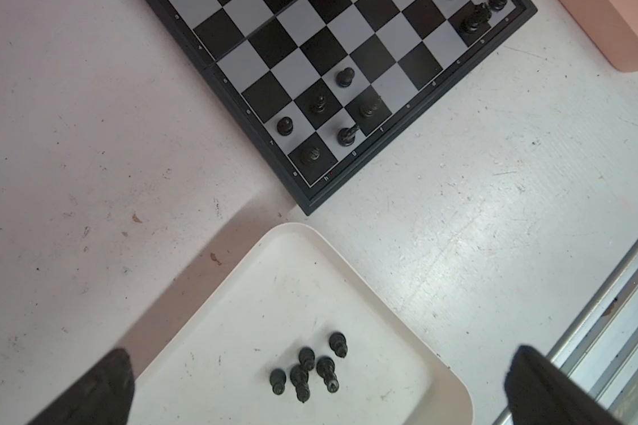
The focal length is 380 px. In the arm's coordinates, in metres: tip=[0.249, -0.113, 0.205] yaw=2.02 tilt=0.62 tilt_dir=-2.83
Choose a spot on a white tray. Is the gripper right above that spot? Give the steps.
White tray: pixel (240, 293)
Where the gripper would land: (286, 272)
Offset right in the image: about -0.033 m
Offset up in the image: about -0.014 m
Image right, in the arm's axes = (cos(yaw), sin(yaw)) = (cos(2.02), sin(2.02)) = (-0.434, 0.901)
Image up, in the arm's axes = (-sin(yaw), cos(yaw)) = (-0.901, -0.434)
Move = offset right * image right + offset up * image up = -0.033 * (-0.434, 0.901) + (-0.014) * (-0.901, -0.434) = (0.027, -0.024) m
Goal = tip + move = (0.249, -0.113) + (0.027, -0.024) = (0.276, -0.137) m
Distance to move = sqrt(0.027^2 + (-0.024)^2) = 0.036 m
Lined up (within 0.02 m)? 0.036 >= 0.02, so no
